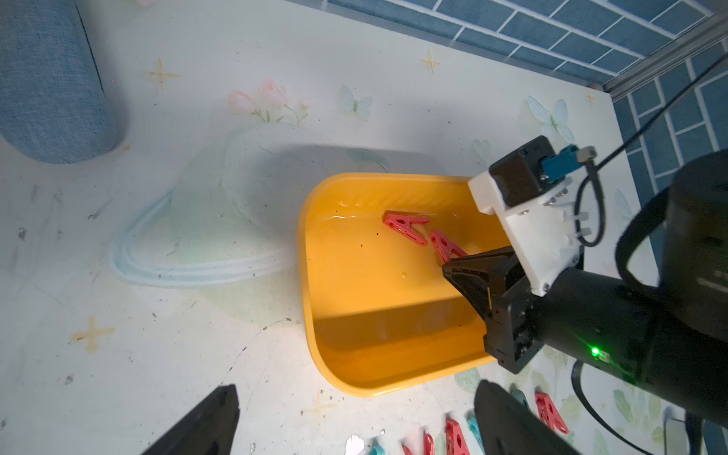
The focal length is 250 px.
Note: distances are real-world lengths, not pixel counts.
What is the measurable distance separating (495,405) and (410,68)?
38.1 centimetres

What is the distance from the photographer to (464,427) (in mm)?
281

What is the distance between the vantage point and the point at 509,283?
18.0 centimetres

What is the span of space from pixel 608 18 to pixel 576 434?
0.59 meters

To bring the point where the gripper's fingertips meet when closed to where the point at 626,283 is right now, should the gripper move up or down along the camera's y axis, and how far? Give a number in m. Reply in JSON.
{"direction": "up", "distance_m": 0.028}

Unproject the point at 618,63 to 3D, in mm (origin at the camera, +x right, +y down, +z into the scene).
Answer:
(522, -333, 507)

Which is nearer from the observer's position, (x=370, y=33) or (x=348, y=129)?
(x=348, y=129)

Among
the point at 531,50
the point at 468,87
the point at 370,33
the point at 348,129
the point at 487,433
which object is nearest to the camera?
the point at 487,433

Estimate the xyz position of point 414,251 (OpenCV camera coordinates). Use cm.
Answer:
(6.7, 1.0, 29.3)

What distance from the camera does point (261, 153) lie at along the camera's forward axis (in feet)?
0.84

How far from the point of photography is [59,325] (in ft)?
0.60

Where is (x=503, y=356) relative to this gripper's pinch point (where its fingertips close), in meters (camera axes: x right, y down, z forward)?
(0.104, 0.025, 0.084)

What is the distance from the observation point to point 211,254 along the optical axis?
0.22m

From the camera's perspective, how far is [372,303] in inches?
10.42

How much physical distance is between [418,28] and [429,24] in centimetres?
1.7

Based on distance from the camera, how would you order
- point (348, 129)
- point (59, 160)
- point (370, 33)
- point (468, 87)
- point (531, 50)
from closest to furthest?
point (59, 160)
point (348, 129)
point (370, 33)
point (468, 87)
point (531, 50)

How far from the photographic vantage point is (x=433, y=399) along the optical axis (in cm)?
27.3

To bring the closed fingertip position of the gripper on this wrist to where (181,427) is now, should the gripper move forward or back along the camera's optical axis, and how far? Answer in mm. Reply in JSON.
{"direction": "back", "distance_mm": 24}

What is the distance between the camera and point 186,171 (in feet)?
0.75

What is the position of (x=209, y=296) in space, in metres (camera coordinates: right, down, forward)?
(-0.125, 0.043, 0.219)

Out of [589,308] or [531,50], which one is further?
[531,50]

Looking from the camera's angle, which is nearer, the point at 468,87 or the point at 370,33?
the point at 370,33

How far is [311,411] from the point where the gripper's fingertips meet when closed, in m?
0.17

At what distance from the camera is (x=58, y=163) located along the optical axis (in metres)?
0.19

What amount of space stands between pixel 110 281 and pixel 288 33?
291 mm

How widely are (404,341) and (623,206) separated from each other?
1.701 ft

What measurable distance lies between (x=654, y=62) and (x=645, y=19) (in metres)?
0.13
